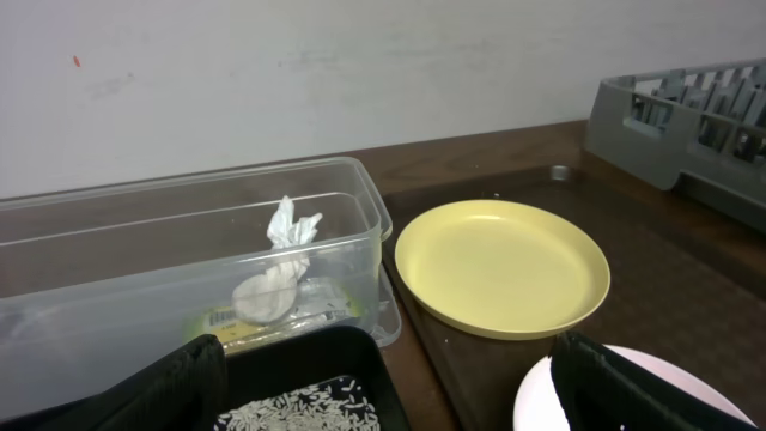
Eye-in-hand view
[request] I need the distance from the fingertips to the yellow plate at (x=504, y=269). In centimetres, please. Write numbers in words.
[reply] twenty-nine centimetres
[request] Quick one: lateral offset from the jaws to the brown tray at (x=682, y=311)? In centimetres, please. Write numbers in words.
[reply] twenty-four centimetres right
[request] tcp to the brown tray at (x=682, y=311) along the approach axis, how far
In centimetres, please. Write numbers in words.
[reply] eighteen centimetres
